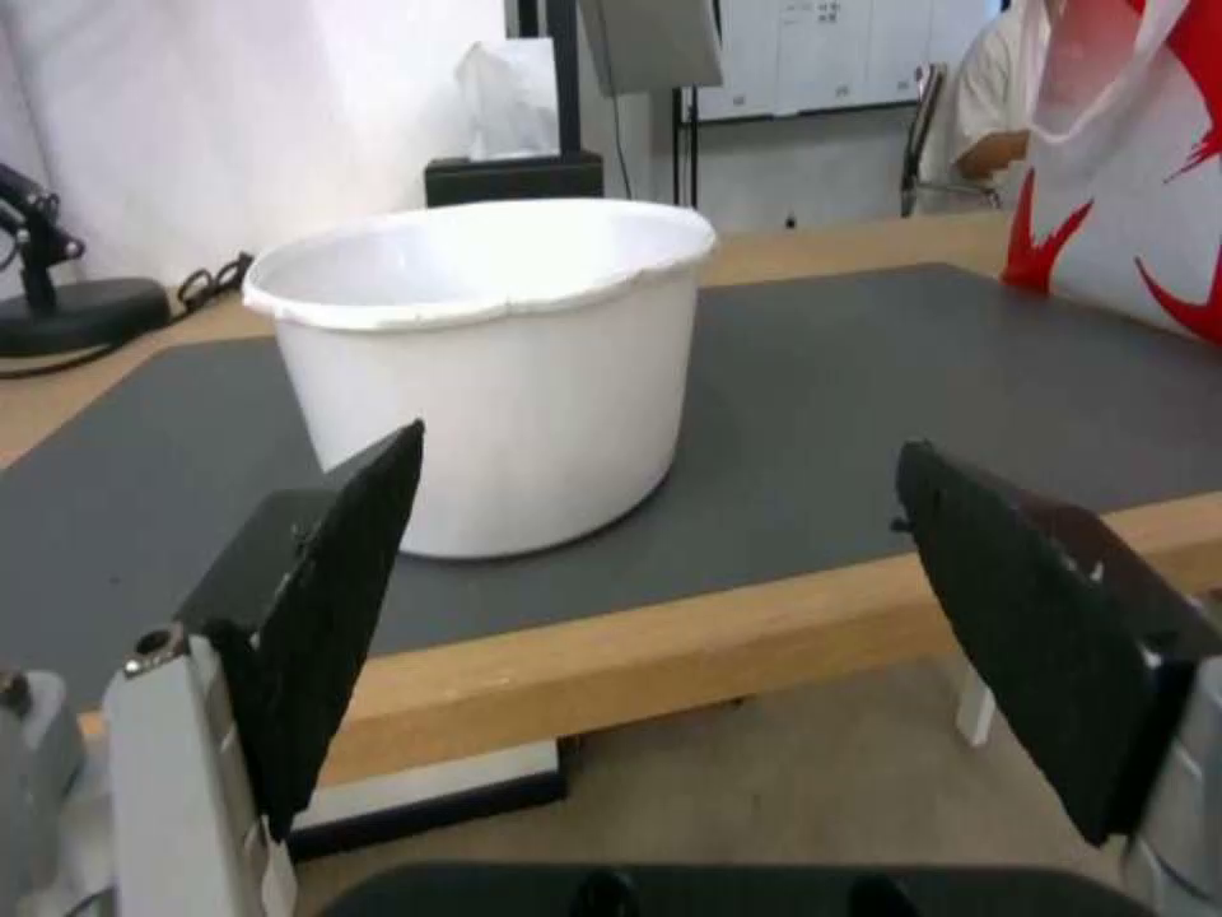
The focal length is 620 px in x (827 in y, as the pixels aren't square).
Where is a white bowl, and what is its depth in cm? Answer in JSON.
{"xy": [490, 369], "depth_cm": 23.9}
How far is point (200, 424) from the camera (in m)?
0.413
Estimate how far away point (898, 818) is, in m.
1.147
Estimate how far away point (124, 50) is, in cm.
68.7
